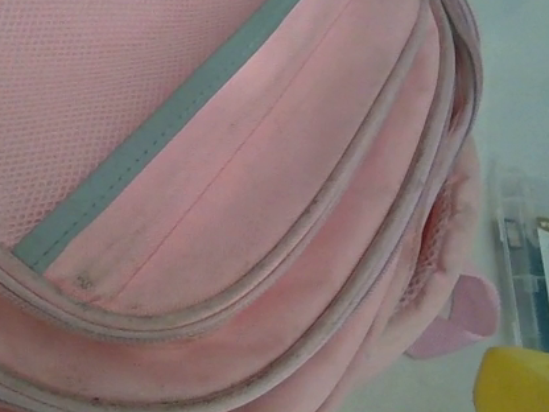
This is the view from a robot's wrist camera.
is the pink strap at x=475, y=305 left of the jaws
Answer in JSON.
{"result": false}

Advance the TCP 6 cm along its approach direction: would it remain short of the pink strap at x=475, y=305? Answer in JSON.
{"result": true}

